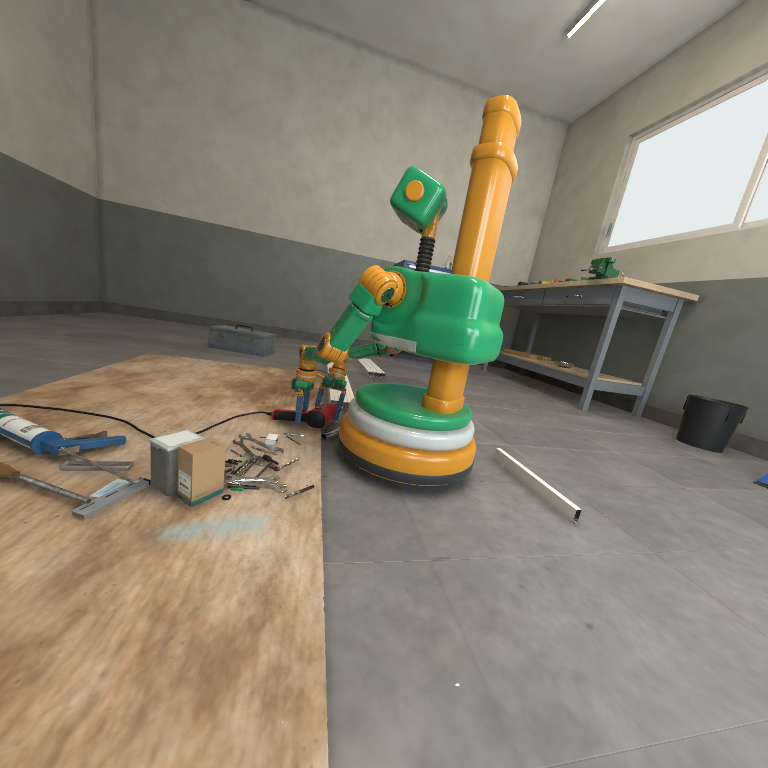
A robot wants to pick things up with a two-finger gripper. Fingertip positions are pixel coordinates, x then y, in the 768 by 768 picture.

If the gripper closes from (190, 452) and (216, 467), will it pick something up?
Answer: Yes

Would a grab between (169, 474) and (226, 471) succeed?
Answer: No

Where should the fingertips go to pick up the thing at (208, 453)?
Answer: [[174, 461], [227, 459]]

